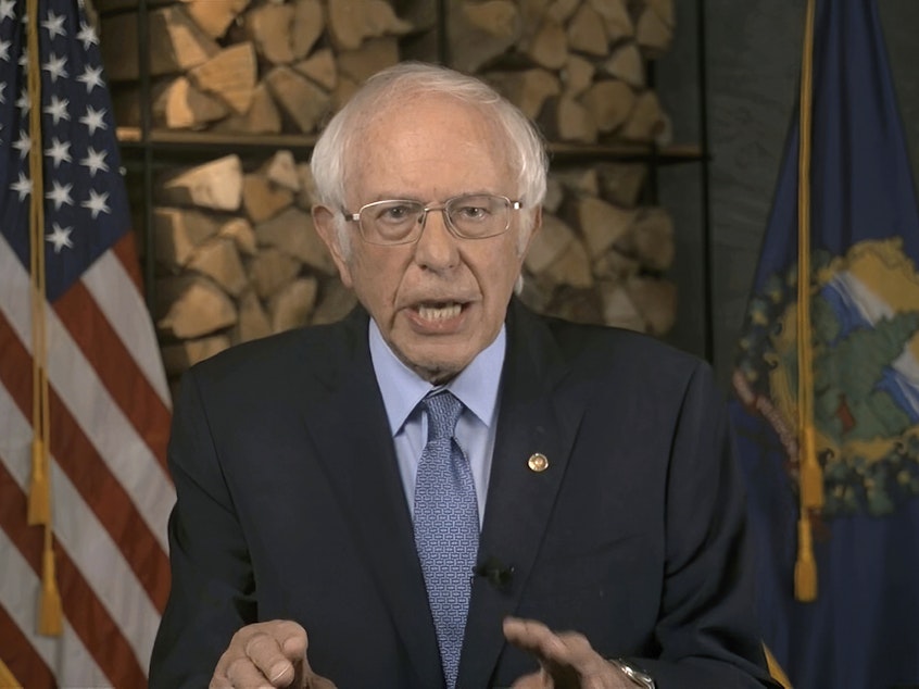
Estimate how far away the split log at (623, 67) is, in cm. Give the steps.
Edges: (630, 42), (630, 84)
Actual size ≈ 10.2 cm
Size in the image = 84 - 42 = 42 px
Focal length ≈ 1570 px
Depth = focal length · actual size / size in the image = 1570 · 10.2 / 42 = 381.3 cm
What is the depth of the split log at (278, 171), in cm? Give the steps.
Edges: (269, 159), (300, 189)
Actual size ≈ 9.1 cm
Size in the image = √((300 - 269)² + (189 - 159)²) = 43 px
Depth = focal length · actual size / size in the image = 1570 · 9.1 / 43 = 332.3 cm
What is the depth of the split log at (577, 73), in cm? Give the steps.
Edges: (585, 58), (567, 93)
Actual size ≈ 9.4 cm
Size in the image = √((585 - 567)² + (93 - 58)²) = 39 px
Depth = focal length · actual size / size in the image = 1570 · 9.4 / 39 = 378.4 cm
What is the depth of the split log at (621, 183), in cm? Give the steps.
Edges: (597, 176), (647, 176)
Actual size ≈ 12.4 cm
Size in the image = 647 - 597 = 50 px
Depth = focal length · actual size / size in the image = 1570 · 12.4 / 50 = 389.4 cm
